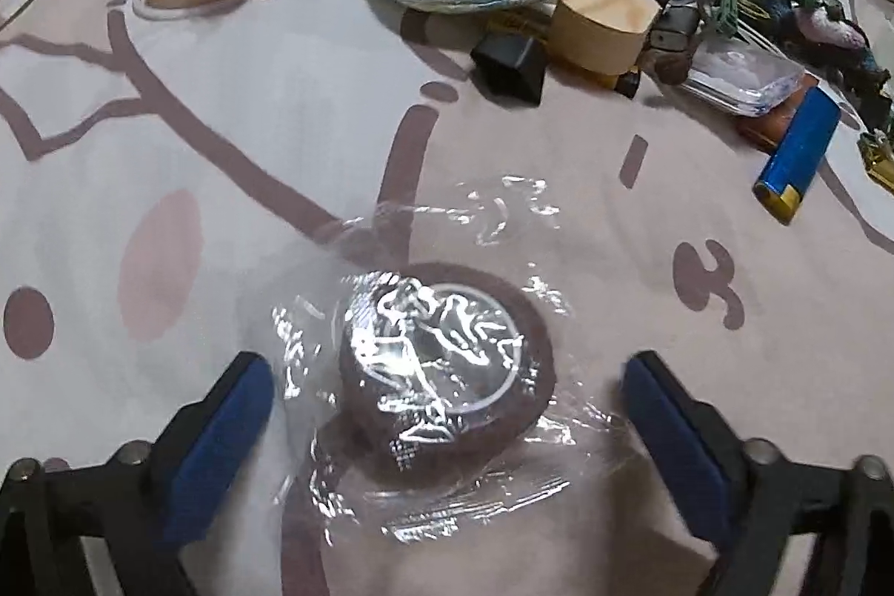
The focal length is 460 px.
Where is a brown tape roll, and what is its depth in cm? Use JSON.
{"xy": [444, 374], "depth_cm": 10.3}
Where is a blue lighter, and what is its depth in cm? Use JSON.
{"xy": [800, 148], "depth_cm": 16.1}
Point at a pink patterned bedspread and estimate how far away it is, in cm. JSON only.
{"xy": [78, 137], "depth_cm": 13.8}
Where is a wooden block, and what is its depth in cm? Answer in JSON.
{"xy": [604, 26], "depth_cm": 16.7}
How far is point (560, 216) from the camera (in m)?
0.147
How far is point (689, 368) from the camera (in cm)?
12.0
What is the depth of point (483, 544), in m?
0.091
